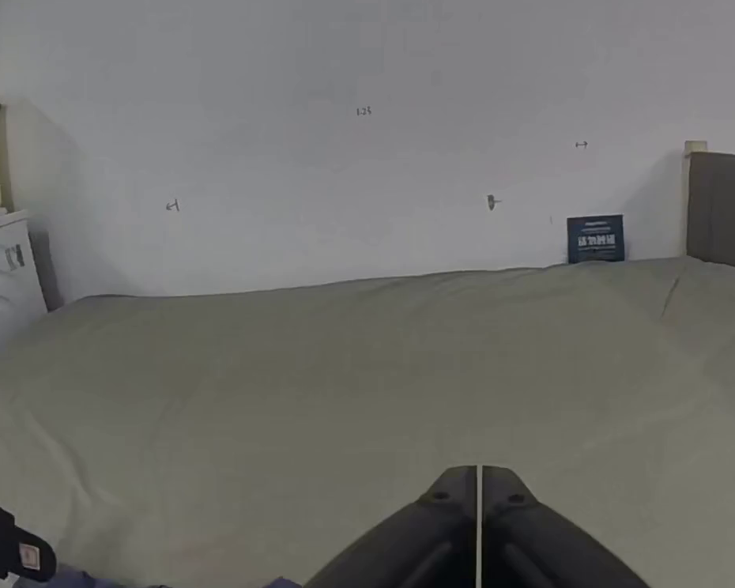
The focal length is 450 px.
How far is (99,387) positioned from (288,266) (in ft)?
2.323

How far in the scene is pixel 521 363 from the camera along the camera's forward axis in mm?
683

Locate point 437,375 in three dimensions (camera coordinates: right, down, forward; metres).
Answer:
(0.108, 0.129, 0.701)

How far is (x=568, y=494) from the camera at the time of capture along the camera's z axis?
406mm

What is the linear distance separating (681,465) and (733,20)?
144.8 cm

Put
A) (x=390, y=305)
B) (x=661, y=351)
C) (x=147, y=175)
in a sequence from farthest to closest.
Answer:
(x=147, y=175) > (x=390, y=305) > (x=661, y=351)

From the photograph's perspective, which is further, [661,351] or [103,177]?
[103,177]

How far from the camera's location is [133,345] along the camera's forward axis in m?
1.017

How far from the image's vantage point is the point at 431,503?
0.296 ft

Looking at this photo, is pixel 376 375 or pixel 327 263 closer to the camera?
pixel 376 375

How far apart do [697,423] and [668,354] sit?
0.186 metres

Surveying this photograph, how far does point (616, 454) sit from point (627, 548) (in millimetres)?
139

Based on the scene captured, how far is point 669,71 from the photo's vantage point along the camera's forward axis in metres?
1.024

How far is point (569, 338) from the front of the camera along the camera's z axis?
2.394 ft

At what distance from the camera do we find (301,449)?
0.566 metres

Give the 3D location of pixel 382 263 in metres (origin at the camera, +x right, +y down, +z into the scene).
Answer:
(0.045, -0.090, 1.346)

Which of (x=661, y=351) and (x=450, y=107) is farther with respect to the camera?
(x=450, y=107)

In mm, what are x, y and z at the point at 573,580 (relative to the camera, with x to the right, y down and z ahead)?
(30, 48, 58)

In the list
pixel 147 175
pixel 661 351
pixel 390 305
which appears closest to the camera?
pixel 661 351

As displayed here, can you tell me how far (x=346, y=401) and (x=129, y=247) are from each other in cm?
118.1

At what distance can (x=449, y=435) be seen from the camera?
546 millimetres

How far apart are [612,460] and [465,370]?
30.0cm

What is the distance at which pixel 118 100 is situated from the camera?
1307 mm
